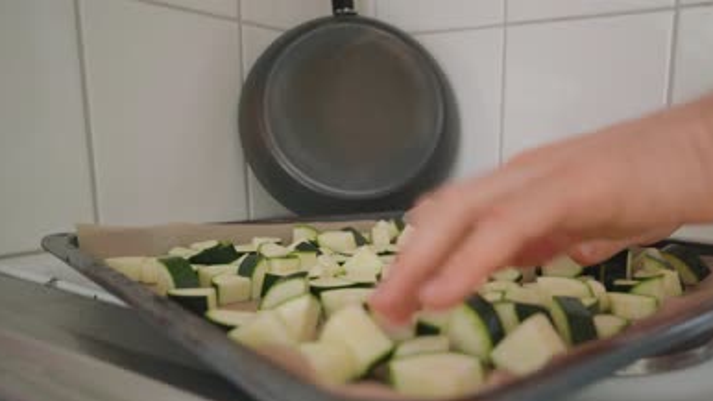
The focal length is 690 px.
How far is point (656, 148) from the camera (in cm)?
29.0
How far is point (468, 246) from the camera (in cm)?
28.2
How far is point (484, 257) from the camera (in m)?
0.277
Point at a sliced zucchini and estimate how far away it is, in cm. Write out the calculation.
Position in the image: (436, 376)
Edges: (390, 376), (483, 376)
Size in pixels = 483 - 390 = 93 px
Physical size: about 3.7 cm
Distance = focal length * physical size / size in pixels = 690 * 3.7 / 93 = 27.5 cm
